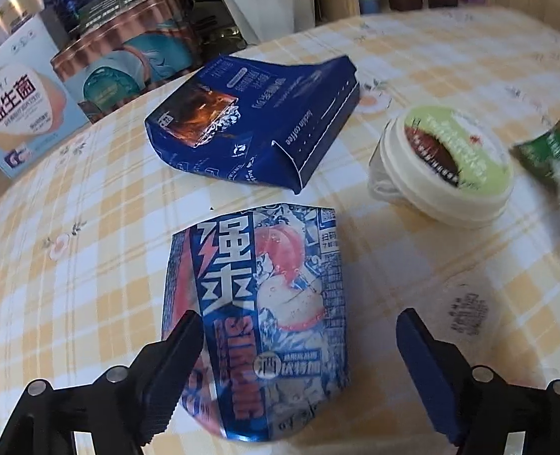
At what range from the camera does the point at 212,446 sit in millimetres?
123

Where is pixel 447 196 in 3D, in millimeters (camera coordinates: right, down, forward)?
(83, -16, 135)

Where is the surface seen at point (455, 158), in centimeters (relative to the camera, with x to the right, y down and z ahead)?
(9.5, -3.8, 14.4)

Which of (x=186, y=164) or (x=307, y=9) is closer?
(x=186, y=164)

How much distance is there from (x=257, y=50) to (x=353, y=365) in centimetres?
38.6

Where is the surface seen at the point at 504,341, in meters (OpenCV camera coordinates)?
(0.113, 0.058, 0.117)

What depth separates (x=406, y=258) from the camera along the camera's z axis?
0.157 metres

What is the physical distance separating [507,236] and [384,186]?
0.276 ft

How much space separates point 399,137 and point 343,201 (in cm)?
5.5

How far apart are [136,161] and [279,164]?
172 mm

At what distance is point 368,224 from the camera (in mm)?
176

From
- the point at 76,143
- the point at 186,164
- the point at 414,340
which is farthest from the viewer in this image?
the point at 76,143

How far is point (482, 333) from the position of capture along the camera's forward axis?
11.2cm

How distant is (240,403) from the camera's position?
0.113 metres

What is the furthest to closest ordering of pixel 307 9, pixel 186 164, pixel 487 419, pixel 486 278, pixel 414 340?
1. pixel 307 9
2. pixel 186 164
3. pixel 486 278
4. pixel 414 340
5. pixel 487 419

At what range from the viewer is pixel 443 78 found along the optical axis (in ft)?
0.809

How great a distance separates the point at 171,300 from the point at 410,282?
122 mm

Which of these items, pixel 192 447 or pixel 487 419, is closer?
pixel 487 419

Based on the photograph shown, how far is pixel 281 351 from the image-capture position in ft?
0.407

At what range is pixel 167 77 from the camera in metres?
0.381

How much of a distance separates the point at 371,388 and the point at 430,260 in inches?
2.98

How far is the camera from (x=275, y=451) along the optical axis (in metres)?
0.117

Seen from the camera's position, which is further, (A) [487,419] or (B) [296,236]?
(B) [296,236]
